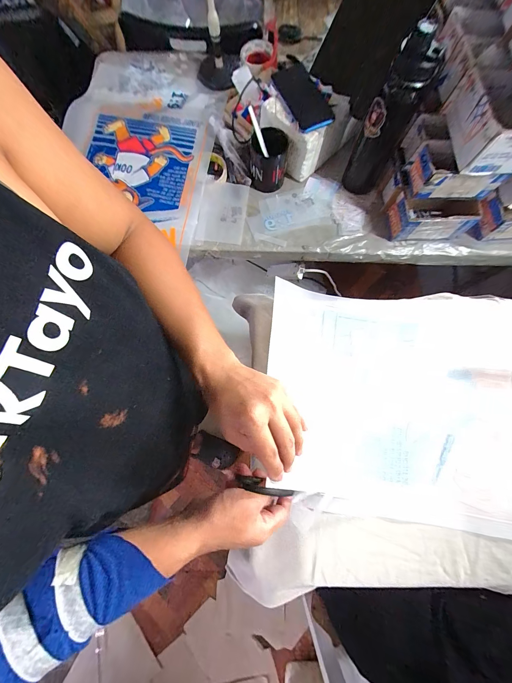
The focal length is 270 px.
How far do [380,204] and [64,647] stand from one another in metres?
0.848

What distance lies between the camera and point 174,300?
31.2 centimetres

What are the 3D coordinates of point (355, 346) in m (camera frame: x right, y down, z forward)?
(0.157, 0.007, 0.433)

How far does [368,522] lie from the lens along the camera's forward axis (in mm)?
375

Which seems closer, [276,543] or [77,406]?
[77,406]

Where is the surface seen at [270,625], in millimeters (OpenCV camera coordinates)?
(60, 1136, 1097)

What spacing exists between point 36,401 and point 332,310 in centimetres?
38.3

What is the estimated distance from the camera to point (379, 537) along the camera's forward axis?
372 mm

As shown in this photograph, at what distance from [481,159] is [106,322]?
1.997ft

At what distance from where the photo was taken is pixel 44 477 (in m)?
0.185

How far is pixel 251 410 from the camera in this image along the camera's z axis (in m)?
0.266

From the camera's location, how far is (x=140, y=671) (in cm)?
108.5

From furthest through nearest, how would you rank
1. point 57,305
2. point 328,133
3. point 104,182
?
point 328,133, point 104,182, point 57,305

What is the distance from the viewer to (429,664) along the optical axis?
1.290 feet

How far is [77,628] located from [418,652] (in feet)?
1.576

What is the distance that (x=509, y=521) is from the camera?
1.231 feet

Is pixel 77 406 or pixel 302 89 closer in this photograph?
pixel 77 406

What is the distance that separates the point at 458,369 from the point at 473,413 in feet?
0.225

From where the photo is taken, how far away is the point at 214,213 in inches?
25.31

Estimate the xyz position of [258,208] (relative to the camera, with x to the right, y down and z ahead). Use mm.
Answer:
(6, -318, 655)

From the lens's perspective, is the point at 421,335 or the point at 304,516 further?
the point at 421,335

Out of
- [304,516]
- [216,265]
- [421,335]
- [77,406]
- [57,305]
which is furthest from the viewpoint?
[216,265]

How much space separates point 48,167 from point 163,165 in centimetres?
54.2
